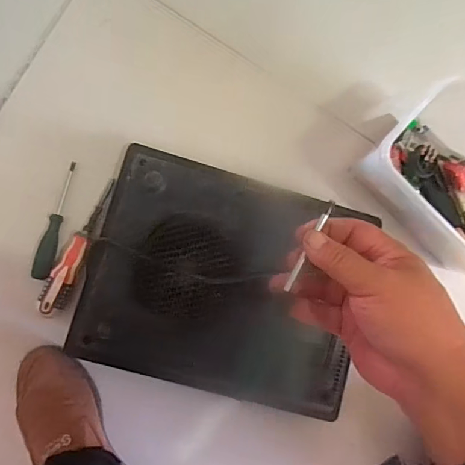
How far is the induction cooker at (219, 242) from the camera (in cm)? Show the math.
Edge pixels: (80, 293), (349, 367)
Physical size ~ 35.2 cm
Size in the image = sqrt((349 - 80)**2 + (367 - 293)**2) = 279 px
Focal length ~ 440 px
Distance = focal length * physical size / size in the image = 440 * 35.2 / 279 = 55.5 cm
